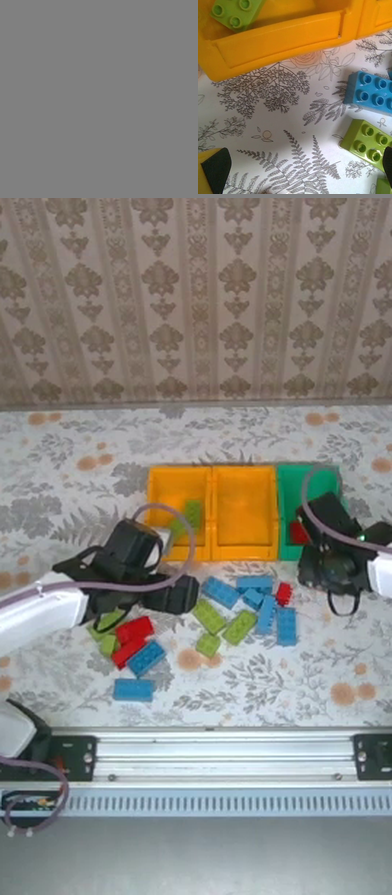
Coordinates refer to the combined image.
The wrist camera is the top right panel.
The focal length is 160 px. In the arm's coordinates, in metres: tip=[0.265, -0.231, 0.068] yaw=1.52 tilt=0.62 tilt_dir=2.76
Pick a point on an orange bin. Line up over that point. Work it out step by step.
Orange bin: at (273, 44)
Going straight down, the gripper lands at: (292, 141)
Gap right in the image ≈ -0.019 m
Gap up in the image ≈ 0.074 m
Image right, in the arm's axes = (cos(yaw), sin(yaw)) = (cos(1.52), sin(1.52)) = (0.051, 0.999)
Image up, in the arm's axes = (-sin(yaw), cos(yaw)) = (-0.999, 0.051)
Move = gap right × image right + gap up × image up = -0.019 × (0.051, 0.999) + 0.074 × (-0.999, 0.051) = (-0.075, -0.015) m
Target = tip + move = (0.265, -0.231) + (-0.075, -0.015) = (0.190, -0.246) m
Distance to move = √((-0.075)² + (-0.015)²) = 0.076 m
Already lined up (within 0.02 m)? 0.076 ≥ 0.02, so no
